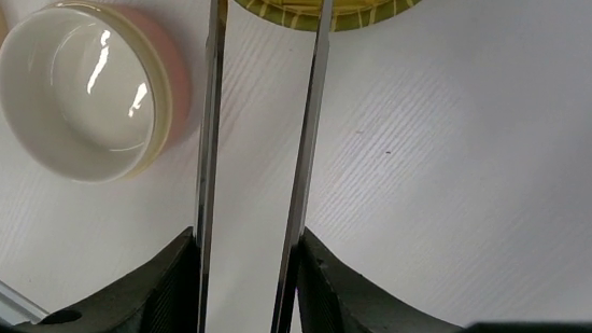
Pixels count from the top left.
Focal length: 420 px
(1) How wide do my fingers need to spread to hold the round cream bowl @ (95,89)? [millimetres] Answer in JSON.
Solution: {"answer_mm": 119}
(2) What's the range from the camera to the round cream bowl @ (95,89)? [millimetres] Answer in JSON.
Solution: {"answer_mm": 301}
